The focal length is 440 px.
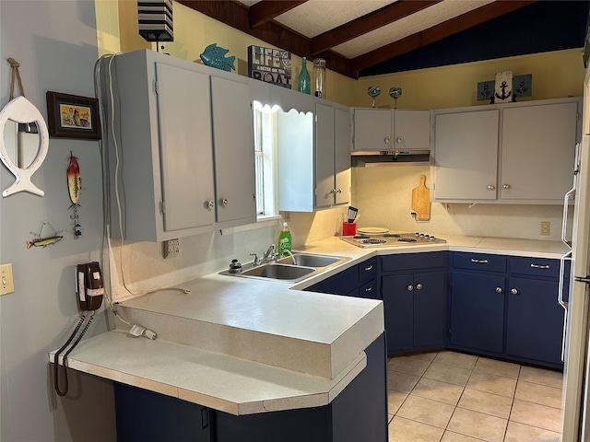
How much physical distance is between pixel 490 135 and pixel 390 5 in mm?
1350

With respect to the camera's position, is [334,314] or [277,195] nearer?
[334,314]

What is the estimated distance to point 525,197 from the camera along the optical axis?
362 centimetres

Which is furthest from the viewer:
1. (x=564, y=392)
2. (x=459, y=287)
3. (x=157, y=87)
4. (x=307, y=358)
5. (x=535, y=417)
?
(x=459, y=287)

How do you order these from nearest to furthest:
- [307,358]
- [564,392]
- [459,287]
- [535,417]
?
[307,358]
[564,392]
[535,417]
[459,287]

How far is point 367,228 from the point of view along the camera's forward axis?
4.37 meters

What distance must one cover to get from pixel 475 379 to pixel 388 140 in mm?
2058

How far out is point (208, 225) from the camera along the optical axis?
224cm

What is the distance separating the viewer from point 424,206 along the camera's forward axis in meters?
4.26

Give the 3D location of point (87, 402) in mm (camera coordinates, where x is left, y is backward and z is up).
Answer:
(943, -2000, -826)

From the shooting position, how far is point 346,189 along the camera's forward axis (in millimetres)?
3803

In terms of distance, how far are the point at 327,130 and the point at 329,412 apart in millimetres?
2314

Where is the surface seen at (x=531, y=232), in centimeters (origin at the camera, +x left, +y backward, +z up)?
(-207, -385, -10)

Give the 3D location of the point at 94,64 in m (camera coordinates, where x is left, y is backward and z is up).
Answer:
(0.90, -1.98, 0.70)

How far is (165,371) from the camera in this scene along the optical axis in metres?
1.67

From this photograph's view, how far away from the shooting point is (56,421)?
189 cm

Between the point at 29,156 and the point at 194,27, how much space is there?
1.26m

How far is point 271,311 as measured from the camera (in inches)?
77.7

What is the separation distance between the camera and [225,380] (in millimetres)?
1590

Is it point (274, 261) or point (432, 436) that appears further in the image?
point (274, 261)

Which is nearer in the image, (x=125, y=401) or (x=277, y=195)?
(x=125, y=401)

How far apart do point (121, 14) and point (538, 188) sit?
324 centimetres

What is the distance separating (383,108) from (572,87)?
61.3 inches
